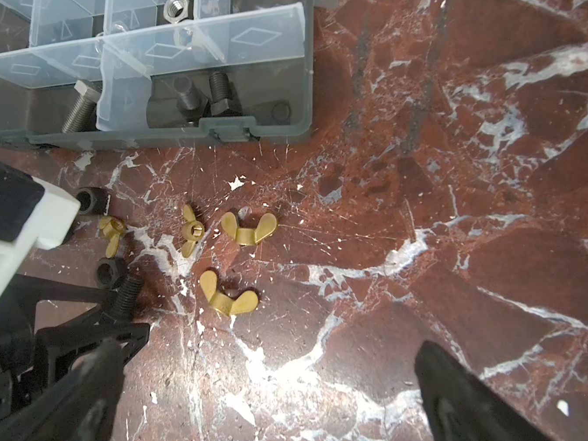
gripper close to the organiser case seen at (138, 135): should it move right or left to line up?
left

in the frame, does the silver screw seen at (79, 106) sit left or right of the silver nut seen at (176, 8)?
left

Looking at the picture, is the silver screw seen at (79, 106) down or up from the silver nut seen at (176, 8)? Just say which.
down

